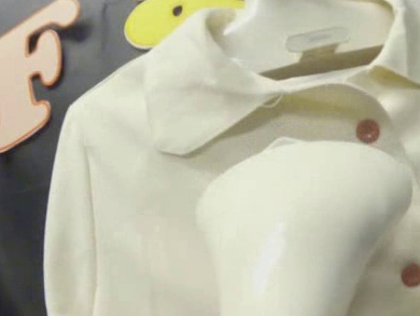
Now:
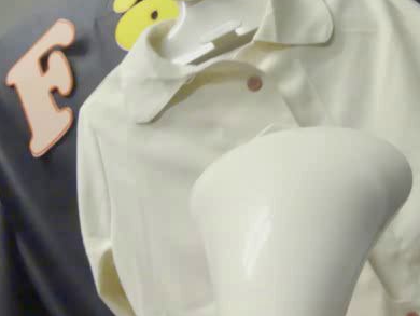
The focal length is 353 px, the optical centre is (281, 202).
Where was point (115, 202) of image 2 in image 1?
[150, 214]
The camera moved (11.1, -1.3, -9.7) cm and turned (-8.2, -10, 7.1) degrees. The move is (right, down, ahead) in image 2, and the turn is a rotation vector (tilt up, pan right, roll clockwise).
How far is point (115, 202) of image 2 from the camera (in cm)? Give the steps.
In image 1: (150, 214)
Lens distortion: too large to triangulate
Depth ≈ 29.9 cm
